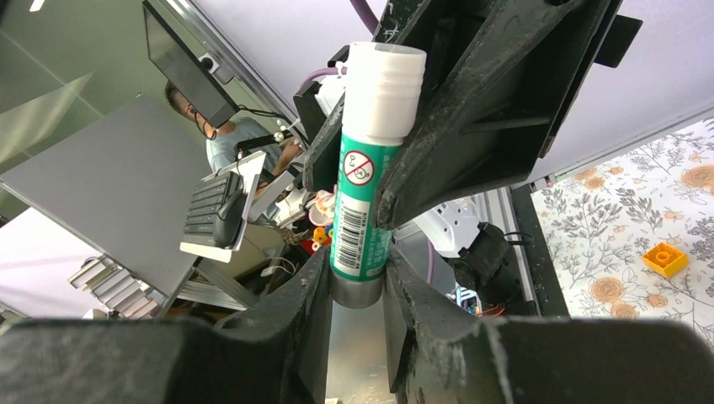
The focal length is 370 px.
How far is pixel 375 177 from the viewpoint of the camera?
9.8cm

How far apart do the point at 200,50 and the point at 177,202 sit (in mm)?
1736

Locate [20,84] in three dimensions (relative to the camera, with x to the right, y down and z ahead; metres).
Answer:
(-2.604, -0.932, 2.764)

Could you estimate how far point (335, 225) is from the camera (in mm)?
112

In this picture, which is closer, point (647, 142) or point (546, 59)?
point (546, 59)

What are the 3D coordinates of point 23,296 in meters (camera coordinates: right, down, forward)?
(-1.936, 0.520, 2.068)

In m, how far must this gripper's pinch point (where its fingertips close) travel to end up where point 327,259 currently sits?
0.028

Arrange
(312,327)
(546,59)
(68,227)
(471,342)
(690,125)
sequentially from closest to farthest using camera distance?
(471,342), (312,327), (546,59), (690,125), (68,227)

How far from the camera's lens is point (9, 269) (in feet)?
6.767

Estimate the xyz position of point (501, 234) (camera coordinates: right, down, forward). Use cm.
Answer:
(20.4, 4.1, 52.6)

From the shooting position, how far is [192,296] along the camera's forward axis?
236.9cm

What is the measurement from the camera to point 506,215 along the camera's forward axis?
720 millimetres

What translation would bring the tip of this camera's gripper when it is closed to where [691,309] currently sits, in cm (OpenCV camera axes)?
(38.3, 10.1, 26.6)

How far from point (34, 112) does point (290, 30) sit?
11.088 ft

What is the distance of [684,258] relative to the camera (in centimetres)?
44.2

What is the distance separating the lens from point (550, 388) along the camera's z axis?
1.15 inches

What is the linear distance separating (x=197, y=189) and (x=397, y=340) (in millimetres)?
881

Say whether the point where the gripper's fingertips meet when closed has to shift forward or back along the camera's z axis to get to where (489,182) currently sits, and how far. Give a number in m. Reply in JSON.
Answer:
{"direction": "back", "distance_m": 0.018}

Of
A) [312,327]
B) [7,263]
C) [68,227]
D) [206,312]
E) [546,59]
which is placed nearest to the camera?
[312,327]

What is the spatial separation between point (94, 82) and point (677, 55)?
3.308 m

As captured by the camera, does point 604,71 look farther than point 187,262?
No

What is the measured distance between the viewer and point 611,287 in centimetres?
49.0

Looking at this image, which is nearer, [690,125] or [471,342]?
[471,342]

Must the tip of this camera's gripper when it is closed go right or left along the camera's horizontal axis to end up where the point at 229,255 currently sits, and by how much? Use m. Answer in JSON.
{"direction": "left", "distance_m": 0.210}

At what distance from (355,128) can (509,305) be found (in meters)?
0.558

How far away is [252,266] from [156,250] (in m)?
1.320

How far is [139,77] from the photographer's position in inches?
101.50
